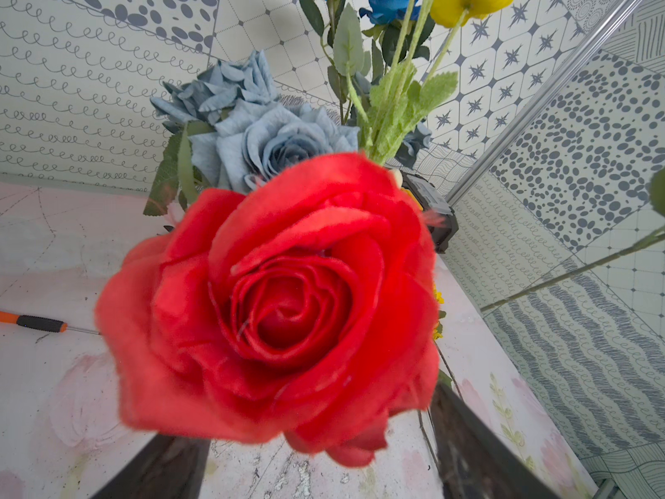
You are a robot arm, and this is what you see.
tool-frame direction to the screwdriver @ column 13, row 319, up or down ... down
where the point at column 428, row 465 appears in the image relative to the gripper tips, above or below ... below
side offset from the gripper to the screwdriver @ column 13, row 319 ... 0.365 m left
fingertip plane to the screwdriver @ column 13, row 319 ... 0.194 m
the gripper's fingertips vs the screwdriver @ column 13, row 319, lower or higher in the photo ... lower
